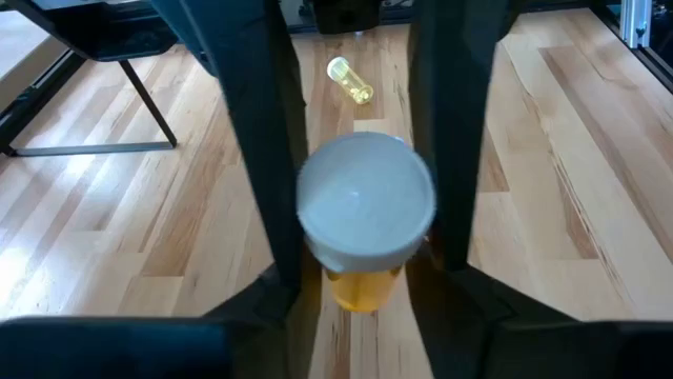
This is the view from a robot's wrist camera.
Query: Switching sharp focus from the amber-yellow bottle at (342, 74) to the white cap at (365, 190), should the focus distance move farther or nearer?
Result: Nearer.
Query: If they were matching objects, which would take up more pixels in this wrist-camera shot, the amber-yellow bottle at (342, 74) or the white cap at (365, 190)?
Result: The white cap.
